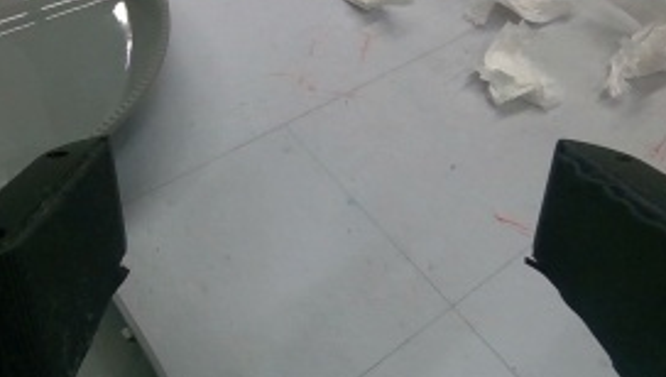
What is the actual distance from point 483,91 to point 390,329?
119mm

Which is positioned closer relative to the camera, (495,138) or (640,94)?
(495,138)

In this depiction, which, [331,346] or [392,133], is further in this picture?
[392,133]

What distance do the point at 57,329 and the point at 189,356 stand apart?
83 mm

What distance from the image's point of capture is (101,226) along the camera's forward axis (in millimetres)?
89

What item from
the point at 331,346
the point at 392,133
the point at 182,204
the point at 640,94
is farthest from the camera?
the point at 640,94

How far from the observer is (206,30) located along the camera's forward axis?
23.7 centimetres

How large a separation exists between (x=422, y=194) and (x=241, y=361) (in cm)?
8.8

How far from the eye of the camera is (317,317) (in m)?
0.163

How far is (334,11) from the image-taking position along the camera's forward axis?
0.254 meters

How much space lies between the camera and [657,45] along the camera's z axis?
247mm

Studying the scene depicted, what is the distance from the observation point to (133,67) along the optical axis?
8.45 inches

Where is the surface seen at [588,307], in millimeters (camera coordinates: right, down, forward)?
(43, 20, 90)

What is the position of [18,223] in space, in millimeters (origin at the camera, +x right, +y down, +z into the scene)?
(-42, 5, 68)

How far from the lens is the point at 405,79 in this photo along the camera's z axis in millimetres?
231

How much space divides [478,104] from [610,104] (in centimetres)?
5.8

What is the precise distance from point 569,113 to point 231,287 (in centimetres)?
15.8

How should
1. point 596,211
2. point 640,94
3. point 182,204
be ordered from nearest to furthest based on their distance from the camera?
1. point 596,211
2. point 182,204
3. point 640,94

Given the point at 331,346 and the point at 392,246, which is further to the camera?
the point at 392,246

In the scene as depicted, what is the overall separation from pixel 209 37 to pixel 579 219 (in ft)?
0.608

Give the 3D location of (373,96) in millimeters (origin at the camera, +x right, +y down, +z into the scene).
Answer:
(16, -38, 223)

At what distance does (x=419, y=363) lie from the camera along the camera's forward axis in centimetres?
15.7

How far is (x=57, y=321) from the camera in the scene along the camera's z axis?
72 millimetres
